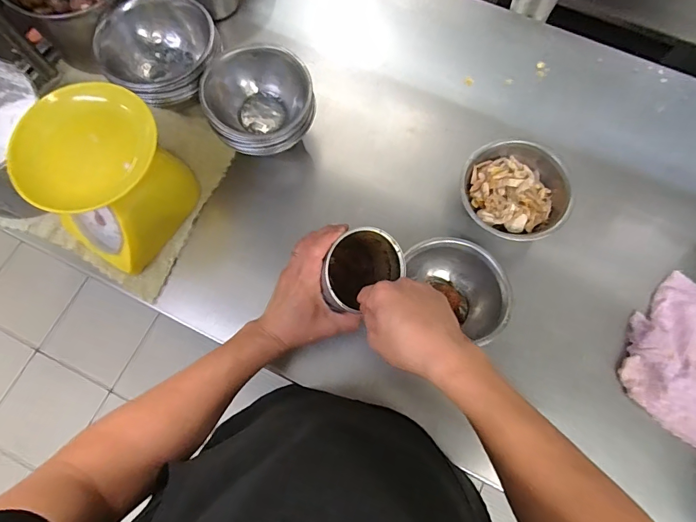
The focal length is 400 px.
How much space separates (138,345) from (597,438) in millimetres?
1370

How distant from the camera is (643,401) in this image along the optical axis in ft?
1.711

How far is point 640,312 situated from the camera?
568 millimetres

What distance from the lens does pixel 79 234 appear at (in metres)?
0.581

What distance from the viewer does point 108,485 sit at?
12.86 inches

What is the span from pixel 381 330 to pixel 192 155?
472 millimetres

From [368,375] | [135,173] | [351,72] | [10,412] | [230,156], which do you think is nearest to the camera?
[135,173]

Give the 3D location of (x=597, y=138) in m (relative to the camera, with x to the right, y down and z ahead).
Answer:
(0.447, -0.220, 0.717)

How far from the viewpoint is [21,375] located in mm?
1341

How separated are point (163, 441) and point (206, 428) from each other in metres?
0.050

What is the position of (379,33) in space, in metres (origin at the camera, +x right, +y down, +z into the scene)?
(0.057, -0.415, 0.731)

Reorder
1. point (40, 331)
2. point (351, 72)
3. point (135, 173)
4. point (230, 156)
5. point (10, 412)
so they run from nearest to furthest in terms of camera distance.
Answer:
point (135, 173), point (230, 156), point (351, 72), point (10, 412), point (40, 331)

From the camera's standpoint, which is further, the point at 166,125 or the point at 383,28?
the point at 383,28

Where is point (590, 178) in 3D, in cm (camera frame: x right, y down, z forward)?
(44.2, -15.0, 73.1)

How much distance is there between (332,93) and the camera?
69.2cm

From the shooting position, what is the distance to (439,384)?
0.335 metres

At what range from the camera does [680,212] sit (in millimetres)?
673

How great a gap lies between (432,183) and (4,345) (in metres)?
1.725

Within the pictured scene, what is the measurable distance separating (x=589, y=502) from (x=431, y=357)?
0.470ft

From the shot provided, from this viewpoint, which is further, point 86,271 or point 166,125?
point 166,125

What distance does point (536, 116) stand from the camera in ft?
2.238

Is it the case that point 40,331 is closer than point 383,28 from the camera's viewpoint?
No

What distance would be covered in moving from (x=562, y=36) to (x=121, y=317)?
1.481m
